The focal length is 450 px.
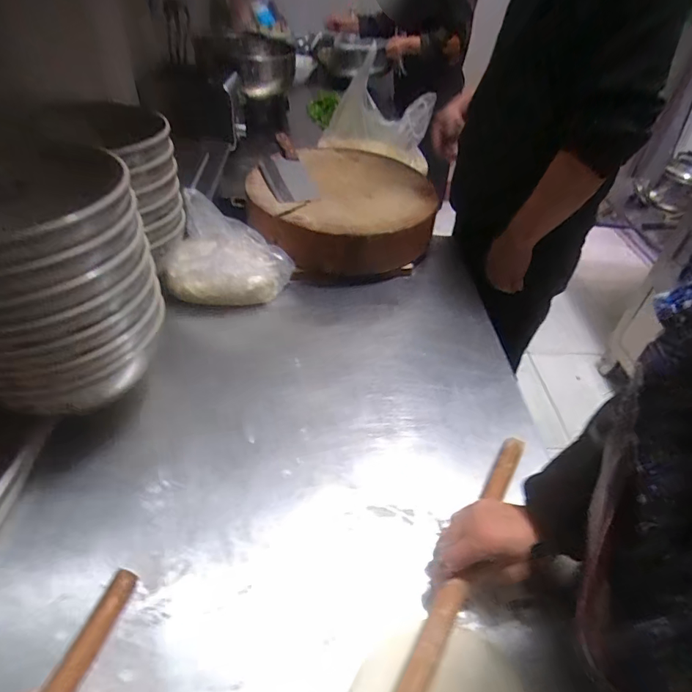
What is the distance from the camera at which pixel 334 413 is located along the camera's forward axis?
2.168 feet

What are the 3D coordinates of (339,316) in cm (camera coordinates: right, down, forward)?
(-1.1, -5.4, 82.1)

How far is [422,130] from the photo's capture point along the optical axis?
1.186 m

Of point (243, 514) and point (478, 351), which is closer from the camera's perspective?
point (243, 514)

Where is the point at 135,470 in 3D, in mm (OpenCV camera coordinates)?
(-264, 156, 567)

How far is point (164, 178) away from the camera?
71.2 cm

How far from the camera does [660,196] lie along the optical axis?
1.749 metres

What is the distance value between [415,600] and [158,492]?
1.060 ft

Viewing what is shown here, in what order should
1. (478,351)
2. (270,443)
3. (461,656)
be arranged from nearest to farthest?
1. (461,656)
2. (270,443)
3. (478,351)

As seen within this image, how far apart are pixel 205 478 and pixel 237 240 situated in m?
0.438

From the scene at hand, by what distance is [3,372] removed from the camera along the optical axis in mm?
467

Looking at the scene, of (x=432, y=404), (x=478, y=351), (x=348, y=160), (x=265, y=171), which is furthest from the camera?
(x=348, y=160)

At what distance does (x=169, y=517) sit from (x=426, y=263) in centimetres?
68.1

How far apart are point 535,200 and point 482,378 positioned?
13.16 inches

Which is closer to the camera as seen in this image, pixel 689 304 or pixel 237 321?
pixel 689 304

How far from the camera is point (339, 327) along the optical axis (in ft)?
2.629

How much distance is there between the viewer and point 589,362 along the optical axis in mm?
1828

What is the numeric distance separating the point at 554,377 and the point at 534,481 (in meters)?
1.422

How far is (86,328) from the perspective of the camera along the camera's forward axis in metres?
0.474

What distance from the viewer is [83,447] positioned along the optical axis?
580 mm

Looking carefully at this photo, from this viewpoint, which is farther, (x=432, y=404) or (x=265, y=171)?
(x=265, y=171)

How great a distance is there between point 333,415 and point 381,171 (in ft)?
2.173

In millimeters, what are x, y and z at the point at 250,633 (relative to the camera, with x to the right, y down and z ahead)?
(-96, 290, 457)
